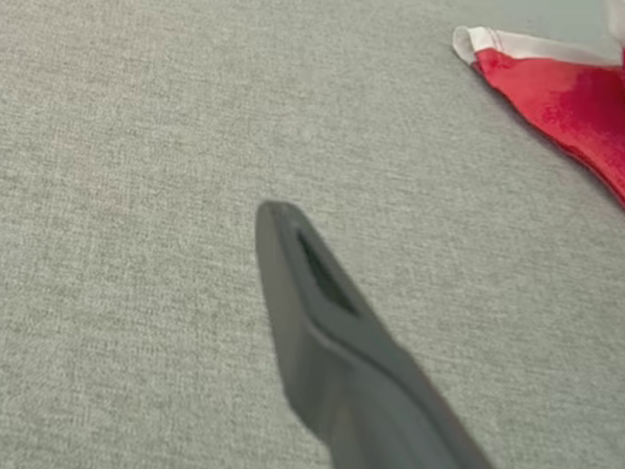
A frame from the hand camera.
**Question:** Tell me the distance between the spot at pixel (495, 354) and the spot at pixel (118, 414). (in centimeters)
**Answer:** 11.3 cm

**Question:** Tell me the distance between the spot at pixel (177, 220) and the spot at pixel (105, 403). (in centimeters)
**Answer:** 6.5 cm

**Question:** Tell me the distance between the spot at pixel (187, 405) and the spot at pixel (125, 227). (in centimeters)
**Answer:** 5.7 cm

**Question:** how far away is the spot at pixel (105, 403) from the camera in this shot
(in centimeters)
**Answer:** 16.7 cm

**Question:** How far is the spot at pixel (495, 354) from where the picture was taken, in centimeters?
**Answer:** 22.6 cm

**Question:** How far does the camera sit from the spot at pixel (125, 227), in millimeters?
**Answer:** 202 mm

